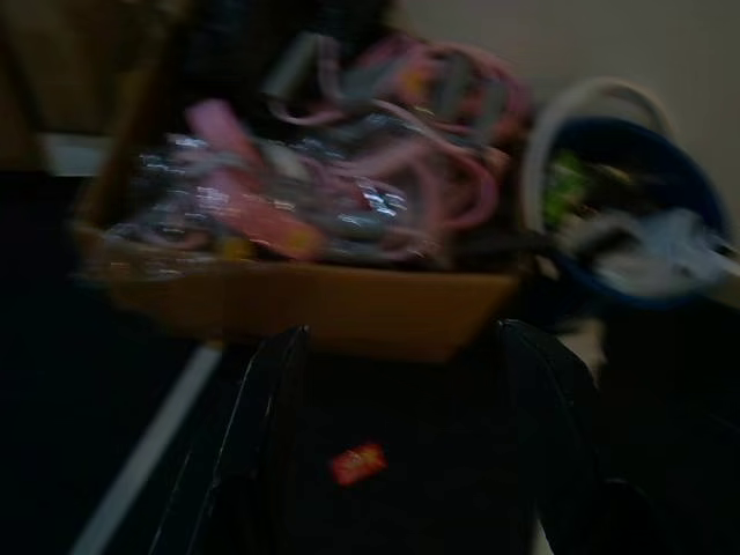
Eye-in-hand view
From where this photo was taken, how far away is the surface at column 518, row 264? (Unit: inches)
21.7 in

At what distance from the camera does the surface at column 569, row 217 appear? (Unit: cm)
64.4 cm

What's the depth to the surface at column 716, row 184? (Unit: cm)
74.3 cm

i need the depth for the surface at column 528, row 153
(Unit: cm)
60.0 cm

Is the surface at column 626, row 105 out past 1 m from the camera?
no

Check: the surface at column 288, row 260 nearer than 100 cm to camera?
yes

